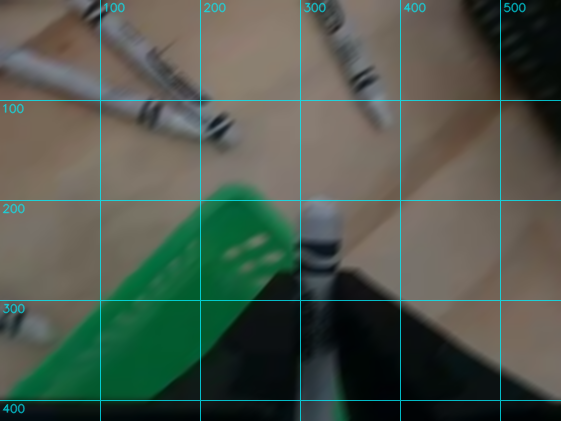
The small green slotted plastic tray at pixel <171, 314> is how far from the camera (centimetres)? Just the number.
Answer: 19.0
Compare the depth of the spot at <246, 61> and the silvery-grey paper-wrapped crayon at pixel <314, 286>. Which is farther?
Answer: spot at <246, 61>
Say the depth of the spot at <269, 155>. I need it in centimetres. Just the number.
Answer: 21.2
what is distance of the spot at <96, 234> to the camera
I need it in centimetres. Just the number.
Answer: 18.9
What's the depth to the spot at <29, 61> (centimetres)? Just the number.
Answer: 18.2
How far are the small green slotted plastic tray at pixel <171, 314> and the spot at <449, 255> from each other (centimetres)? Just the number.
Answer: 12.0
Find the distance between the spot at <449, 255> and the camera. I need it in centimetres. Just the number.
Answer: 23.1
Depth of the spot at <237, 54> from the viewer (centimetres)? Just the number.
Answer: 21.3
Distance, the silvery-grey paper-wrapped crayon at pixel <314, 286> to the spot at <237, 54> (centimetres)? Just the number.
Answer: 13.9
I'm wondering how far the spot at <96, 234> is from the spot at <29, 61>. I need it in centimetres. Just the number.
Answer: 6.5
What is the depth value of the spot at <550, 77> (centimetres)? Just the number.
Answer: 21.9
